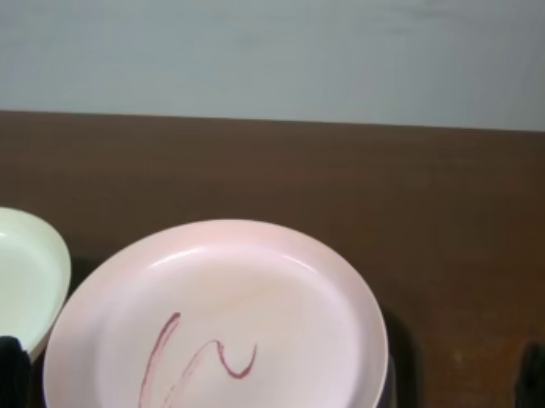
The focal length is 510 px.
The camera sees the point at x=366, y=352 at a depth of 0.281 m.
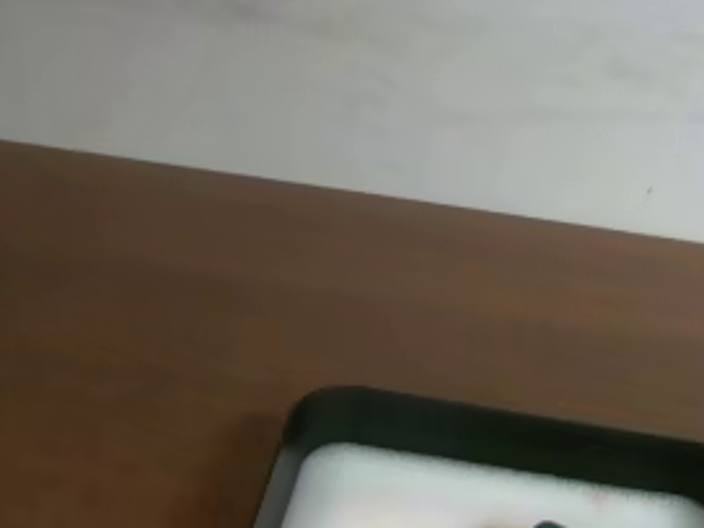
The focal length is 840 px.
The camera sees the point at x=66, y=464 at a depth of 0.343 m.
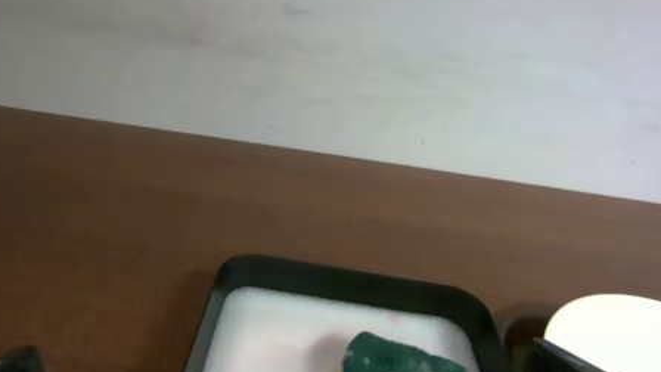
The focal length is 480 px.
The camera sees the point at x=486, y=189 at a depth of 0.575 m.
